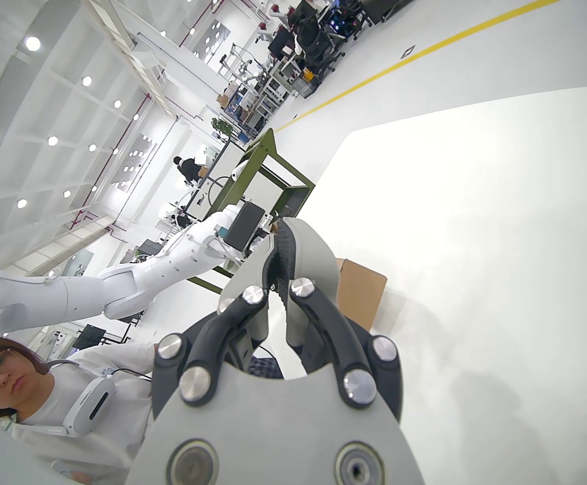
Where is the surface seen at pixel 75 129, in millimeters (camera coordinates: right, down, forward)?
(-4225, -2148, 4184)

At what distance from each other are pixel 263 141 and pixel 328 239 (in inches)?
24.01

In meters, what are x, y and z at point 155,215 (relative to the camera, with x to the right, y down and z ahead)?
(-3.312, -0.500, 5.610)

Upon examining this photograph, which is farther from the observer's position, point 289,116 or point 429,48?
point 289,116

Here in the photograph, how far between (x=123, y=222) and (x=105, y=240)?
604 millimetres

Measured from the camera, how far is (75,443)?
0.466 meters

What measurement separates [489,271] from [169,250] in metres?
0.527

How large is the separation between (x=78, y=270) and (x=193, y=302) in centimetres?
394.7

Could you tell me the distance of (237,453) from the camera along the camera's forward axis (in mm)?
46

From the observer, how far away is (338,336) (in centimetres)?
6.8

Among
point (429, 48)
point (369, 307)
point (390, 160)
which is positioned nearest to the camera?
point (369, 307)

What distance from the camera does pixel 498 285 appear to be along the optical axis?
0.218 meters

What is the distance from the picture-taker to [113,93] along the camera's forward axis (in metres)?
4.649

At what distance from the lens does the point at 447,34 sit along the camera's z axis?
1448mm

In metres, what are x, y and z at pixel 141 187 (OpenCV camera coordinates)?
(-3.749, -1.247, 5.684)

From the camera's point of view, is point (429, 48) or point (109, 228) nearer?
point (429, 48)

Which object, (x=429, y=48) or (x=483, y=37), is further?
(x=429, y=48)

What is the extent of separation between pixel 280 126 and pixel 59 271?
570.4cm

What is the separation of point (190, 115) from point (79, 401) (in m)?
6.645

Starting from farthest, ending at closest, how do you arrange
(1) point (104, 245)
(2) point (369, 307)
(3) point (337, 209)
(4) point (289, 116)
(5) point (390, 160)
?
(1) point (104, 245)
(4) point (289, 116)
(3) point (337, 209)
(5) point (390, 160)
(2) point (369, 307)

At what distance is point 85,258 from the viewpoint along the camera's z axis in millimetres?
4891

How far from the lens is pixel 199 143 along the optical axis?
5.936 meters

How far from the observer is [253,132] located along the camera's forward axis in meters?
5.237
